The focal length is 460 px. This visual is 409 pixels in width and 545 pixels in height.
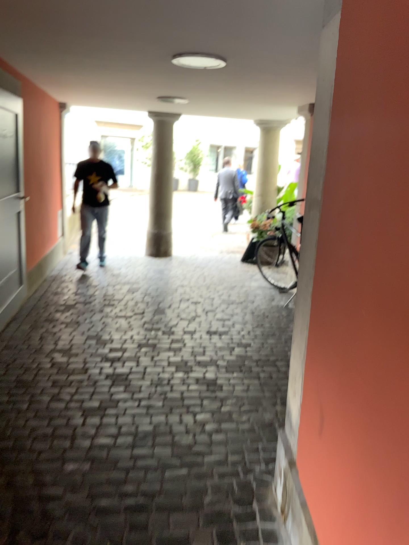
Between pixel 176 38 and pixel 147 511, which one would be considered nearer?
pixel 147 511

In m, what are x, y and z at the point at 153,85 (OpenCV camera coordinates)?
(-0.47, -1.69, 4.25)

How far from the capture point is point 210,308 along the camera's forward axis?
451 centimetres

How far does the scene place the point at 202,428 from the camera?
8.08 ft

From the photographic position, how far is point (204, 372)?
3.14 metres

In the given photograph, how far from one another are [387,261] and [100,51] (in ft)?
8.98

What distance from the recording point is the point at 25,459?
82.4 inches

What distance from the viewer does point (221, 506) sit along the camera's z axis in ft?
6.15

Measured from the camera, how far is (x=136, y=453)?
2.19 metres

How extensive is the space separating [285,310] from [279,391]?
1726mm

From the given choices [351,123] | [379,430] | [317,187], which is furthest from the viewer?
[317,187]

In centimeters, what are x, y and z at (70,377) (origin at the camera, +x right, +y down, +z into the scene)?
(-86, 71, 295)

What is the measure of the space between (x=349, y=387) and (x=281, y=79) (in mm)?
2915

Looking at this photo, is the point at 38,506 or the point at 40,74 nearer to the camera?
the point at 38,506

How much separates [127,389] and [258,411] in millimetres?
804

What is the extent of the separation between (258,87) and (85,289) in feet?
8.72

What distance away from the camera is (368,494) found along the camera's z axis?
996mm

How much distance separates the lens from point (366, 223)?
1.08 metres

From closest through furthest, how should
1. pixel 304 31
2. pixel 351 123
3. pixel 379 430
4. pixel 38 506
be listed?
1. pixel 379 430
2. pixel 351 123
3. pixel 38 506
4. pixel 304 31

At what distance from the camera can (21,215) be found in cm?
395

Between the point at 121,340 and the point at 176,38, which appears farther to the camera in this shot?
the point at 121,340

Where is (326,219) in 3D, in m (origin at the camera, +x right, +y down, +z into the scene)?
(0.38, -0.15, 1.41)

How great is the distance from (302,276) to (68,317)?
282 cm
